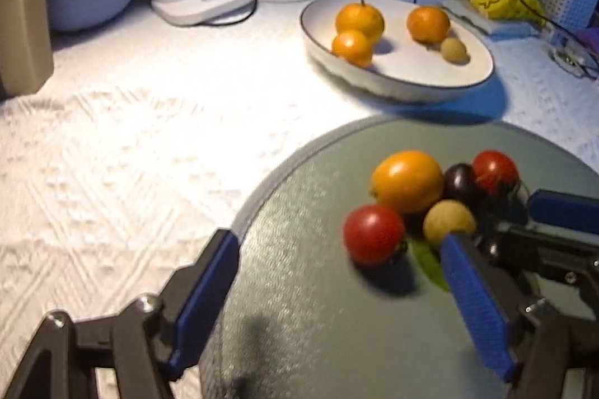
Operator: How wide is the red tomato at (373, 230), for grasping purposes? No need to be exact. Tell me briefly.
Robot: I'd estimate 3 centimetres.
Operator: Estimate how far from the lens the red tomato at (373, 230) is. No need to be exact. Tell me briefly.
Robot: About 14 centimetres.
